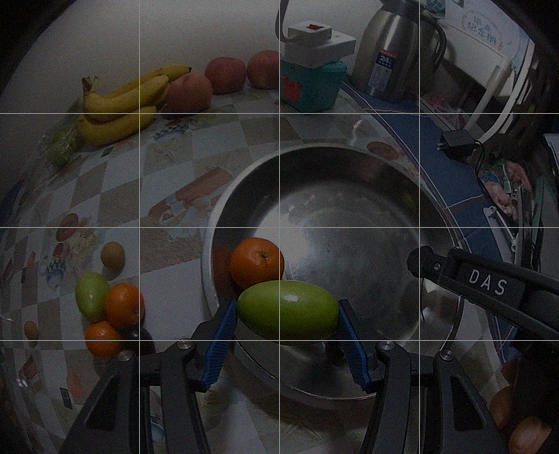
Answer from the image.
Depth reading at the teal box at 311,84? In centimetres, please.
22.9 cm

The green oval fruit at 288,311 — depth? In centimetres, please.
10.2 cm

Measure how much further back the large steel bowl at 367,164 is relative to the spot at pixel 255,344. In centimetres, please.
7.2 cm

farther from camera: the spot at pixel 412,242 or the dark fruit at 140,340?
The spot at pixel 412,242

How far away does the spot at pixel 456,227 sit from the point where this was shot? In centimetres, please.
21.9 cm

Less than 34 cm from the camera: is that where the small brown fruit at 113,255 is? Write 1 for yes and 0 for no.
1

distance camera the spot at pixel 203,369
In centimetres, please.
6.6 cm

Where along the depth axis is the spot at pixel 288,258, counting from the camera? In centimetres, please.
18.4 cm

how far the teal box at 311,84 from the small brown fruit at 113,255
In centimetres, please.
30.8 cm

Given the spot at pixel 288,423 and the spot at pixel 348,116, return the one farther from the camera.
The spot at pixel 348,116

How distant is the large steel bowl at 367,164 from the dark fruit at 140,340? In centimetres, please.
26.9 cm

